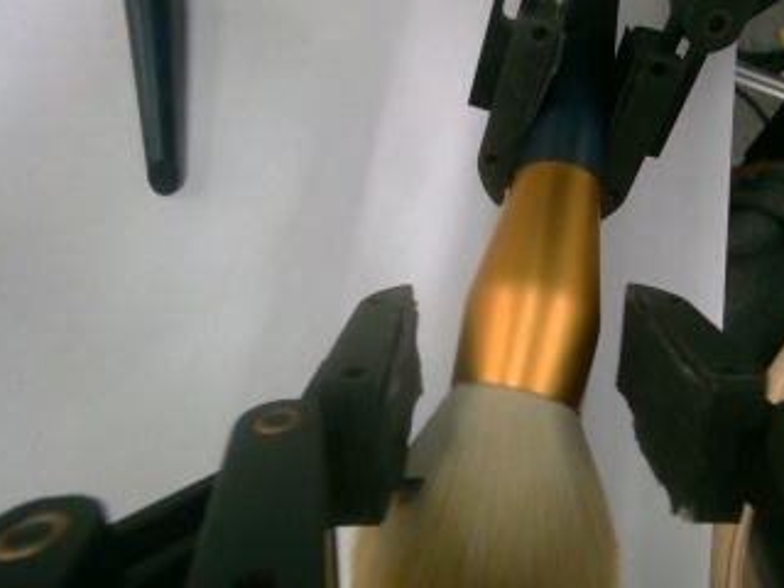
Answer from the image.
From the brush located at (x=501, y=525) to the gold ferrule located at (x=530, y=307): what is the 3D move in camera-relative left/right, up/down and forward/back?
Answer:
0.2 inches to the right, 1.0 inches up and 1.0 inches forward
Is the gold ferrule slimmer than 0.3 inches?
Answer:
Nope
